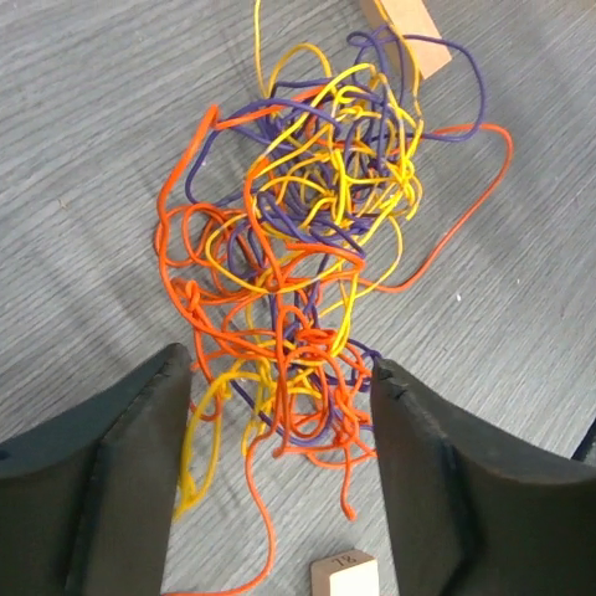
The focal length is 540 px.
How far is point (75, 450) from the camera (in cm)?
7.7
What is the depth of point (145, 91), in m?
0.201
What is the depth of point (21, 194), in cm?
17.7
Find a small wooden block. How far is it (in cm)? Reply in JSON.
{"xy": [343, 571], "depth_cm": 21.2}
